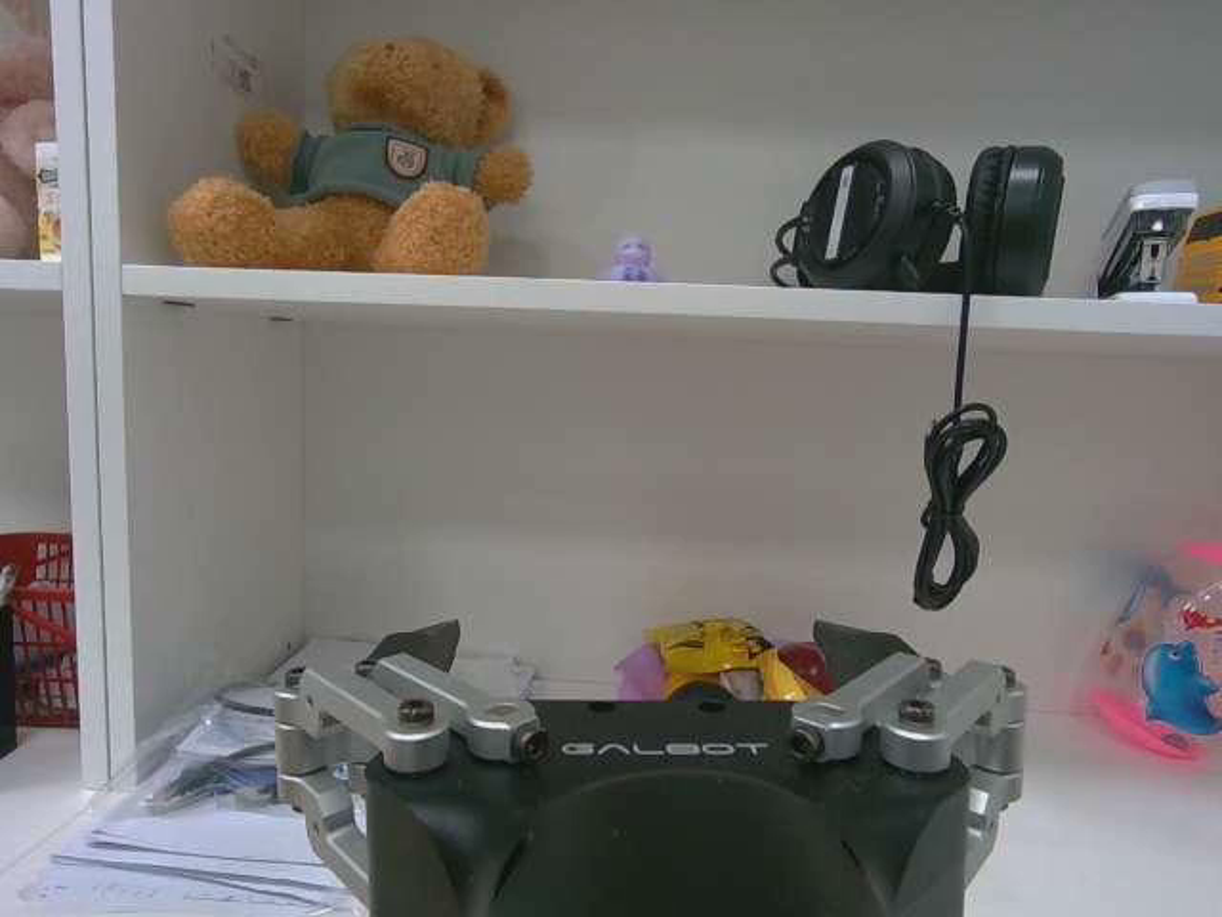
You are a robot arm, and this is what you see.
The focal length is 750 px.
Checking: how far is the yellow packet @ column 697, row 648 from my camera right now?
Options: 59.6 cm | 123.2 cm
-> 59.6 cm
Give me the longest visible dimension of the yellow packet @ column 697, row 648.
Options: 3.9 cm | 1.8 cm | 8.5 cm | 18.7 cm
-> 8.5 cm
